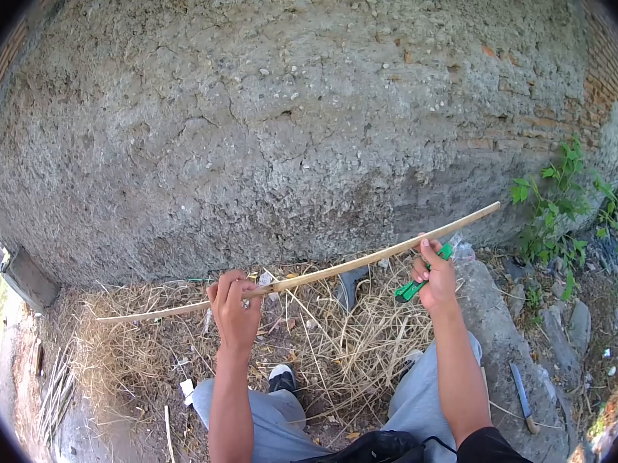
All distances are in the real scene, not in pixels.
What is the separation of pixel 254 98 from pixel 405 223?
73.0 cm

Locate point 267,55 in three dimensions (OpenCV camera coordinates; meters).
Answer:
(-0.109, -0.440, 0.470)

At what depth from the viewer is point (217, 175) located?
0.71 m

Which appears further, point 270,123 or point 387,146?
point 387,146

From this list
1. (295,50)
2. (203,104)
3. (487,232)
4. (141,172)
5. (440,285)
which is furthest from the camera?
(487,232)

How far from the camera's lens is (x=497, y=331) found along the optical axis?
0.61 metres

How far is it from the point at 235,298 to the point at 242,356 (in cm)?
10.2

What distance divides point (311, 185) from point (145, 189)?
0.59 metres

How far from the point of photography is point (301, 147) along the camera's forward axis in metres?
0.66

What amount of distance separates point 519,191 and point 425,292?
874mm

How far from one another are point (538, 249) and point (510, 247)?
8.60 inches

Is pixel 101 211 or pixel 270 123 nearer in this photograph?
pixel 270 123

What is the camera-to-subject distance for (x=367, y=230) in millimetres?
917

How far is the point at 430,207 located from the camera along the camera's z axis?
2.857ft

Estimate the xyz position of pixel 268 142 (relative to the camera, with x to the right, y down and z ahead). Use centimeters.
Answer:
(-11.8, -25.5, 64.3)

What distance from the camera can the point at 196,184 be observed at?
2.342 ft

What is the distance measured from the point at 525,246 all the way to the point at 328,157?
1.33 metres

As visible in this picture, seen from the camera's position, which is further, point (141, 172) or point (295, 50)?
point (141, 172)

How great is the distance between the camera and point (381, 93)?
1.826 ft

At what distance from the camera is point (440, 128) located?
63.8cm

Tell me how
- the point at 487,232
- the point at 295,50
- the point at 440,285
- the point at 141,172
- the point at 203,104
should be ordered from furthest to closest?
the point at 487,232 > the point at 141,172 > the point at 203,104 > the point at 295,50 > the point at 440,285

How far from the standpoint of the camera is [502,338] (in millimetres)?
580

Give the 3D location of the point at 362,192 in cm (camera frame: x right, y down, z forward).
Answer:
(18.0, -13.3, 78.9)
